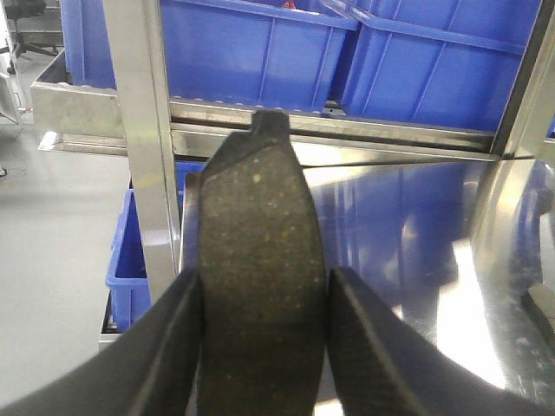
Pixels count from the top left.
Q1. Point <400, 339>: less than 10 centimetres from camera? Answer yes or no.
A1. yes

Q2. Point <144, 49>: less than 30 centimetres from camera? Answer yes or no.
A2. no

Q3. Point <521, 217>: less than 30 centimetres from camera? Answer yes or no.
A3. no

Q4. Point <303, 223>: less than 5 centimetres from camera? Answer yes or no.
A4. no

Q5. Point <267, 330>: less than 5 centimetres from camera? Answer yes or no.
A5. no

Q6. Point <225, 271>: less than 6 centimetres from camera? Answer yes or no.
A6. no

